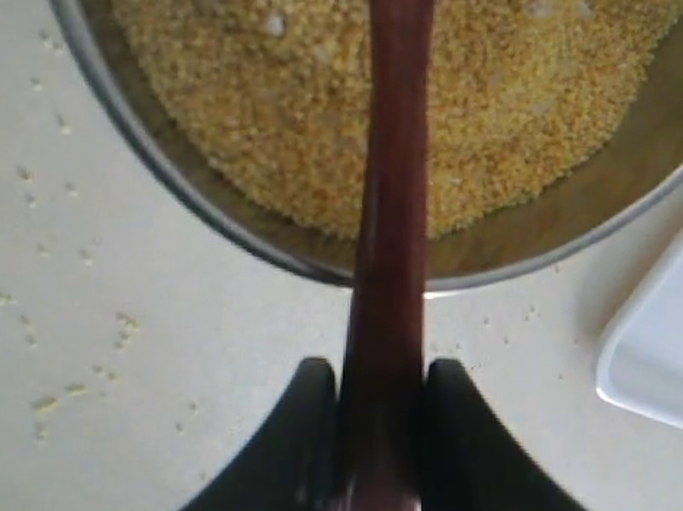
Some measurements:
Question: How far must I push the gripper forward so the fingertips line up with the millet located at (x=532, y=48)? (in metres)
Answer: Approximately 0.036 m.

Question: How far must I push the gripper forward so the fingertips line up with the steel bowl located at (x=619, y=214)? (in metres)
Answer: Approximately 0.028 m.

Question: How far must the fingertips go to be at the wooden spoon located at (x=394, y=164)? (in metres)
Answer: Approximately 0.043 m.

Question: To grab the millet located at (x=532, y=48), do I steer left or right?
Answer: Right.

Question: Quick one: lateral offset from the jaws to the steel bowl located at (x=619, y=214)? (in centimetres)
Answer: Right by 4.6 cm.

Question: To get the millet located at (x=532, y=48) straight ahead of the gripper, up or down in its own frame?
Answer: Up.

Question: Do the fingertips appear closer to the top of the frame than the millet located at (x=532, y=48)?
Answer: No.

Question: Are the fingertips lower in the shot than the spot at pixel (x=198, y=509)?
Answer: No.

